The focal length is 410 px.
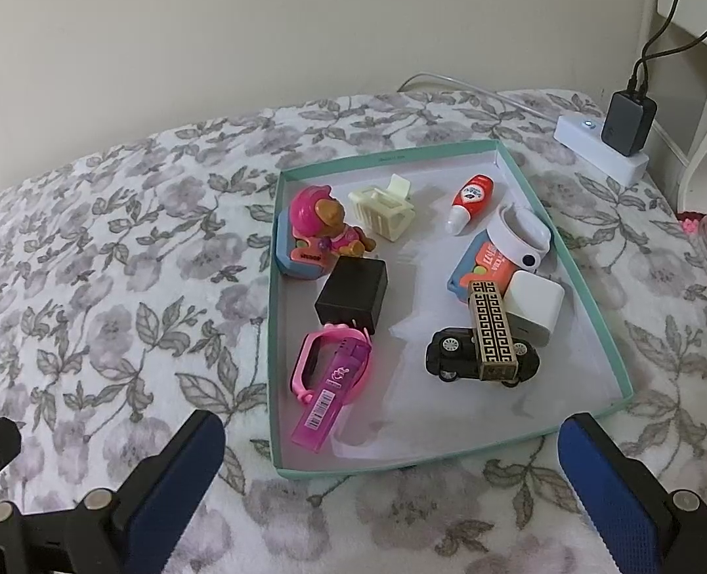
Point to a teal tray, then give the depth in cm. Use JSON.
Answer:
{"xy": [591, 306], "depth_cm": 25.6}

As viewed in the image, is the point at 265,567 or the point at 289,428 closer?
the point at 265,567

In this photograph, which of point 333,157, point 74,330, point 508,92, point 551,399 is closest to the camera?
point 551,399

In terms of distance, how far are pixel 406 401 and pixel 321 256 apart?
136mm

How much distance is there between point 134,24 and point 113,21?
0.149ft

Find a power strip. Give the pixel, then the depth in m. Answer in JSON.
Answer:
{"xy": [598, 142], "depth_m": 0.368}

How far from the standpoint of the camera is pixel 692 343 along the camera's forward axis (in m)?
0.240

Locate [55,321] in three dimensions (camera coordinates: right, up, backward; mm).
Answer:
(-340, -36, -365)

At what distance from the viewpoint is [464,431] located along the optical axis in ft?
0.789

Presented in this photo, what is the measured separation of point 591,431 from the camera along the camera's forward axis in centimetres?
8.5

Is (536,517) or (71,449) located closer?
(536,517)

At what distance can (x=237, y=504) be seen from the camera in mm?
232

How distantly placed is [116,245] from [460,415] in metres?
0.417

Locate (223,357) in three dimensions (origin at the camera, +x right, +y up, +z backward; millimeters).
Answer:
(-104, -56, -306)

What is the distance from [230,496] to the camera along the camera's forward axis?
9.31 inches

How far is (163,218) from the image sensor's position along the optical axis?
434 millimetres

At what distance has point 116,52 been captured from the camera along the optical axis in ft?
1.651

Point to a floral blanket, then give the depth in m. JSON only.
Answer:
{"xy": [119, 306], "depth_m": 0.360}

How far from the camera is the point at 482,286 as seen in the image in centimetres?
26.3

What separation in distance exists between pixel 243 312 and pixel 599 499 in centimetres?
30.0
